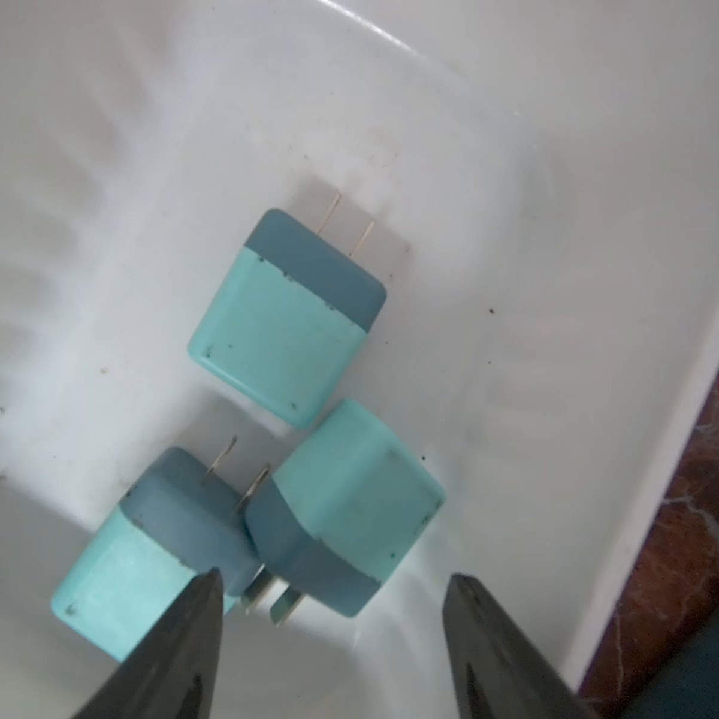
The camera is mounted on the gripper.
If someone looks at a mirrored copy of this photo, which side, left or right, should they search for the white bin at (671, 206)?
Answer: left
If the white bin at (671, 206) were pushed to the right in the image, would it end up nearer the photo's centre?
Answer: no
